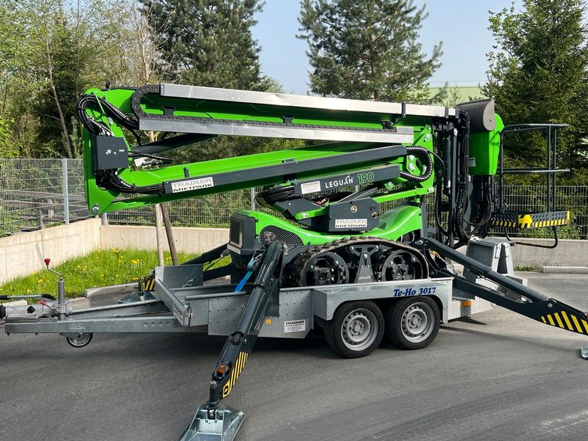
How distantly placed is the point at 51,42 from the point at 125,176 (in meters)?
18.5

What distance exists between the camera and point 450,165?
7448mm

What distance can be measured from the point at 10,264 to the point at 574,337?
9152 millimetres

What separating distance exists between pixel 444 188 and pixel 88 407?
509 cm

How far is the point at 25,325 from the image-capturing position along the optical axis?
5571 mm

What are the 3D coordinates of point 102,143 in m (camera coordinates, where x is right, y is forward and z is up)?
(-1.93, 5.64, 0.78)

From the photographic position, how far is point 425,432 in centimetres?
445

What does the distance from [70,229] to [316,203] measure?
7.09 meters

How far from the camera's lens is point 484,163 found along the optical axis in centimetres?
744

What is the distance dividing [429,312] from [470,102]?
9.66ft

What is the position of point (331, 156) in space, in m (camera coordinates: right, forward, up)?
(0.45, 6.69, 0.77)

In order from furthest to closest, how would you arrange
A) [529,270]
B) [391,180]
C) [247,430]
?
[529,270]
[391,180]
[247,430]

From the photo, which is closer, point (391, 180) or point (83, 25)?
point (391, 180)

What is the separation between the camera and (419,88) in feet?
67.5

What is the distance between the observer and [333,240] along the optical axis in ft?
22.1

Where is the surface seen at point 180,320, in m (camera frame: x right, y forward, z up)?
(-1.16, 5.72, -1.02)

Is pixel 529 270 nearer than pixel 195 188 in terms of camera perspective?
No

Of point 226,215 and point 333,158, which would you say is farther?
point 226,215

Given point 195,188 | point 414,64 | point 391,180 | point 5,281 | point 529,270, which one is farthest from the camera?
point 414,64

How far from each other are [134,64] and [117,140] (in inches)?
546

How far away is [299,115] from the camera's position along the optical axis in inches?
257

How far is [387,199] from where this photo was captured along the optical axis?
723cm

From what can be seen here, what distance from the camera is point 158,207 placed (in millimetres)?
10668
